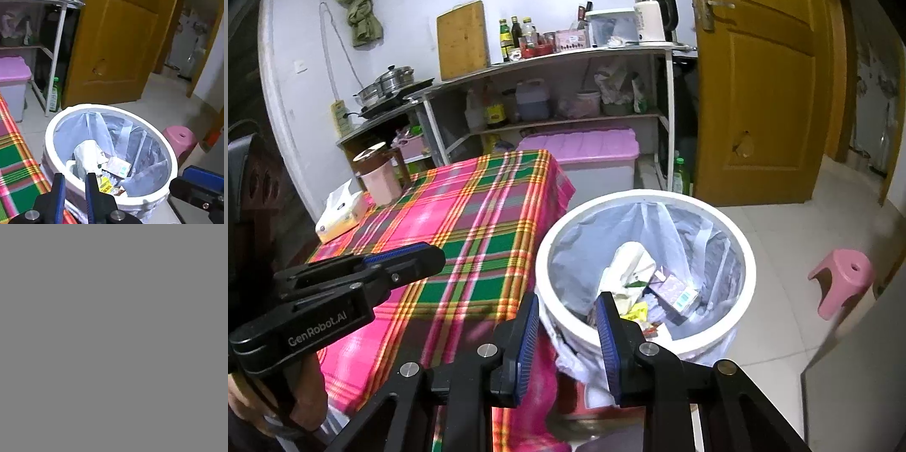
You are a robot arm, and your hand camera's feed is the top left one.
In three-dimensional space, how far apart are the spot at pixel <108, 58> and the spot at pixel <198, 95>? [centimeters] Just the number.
172.0
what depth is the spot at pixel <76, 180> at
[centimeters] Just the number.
23.3
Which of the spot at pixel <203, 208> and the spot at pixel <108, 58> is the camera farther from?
spot at pixel <108, 58>
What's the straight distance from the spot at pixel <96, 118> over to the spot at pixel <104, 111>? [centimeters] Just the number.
2.3
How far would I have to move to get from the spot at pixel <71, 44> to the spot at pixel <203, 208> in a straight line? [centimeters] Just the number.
120.7
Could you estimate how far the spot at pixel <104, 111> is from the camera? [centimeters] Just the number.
42.2
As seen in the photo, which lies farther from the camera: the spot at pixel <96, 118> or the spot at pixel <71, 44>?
spot at pixel <71, 44>
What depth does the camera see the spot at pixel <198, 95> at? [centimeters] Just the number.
245.2
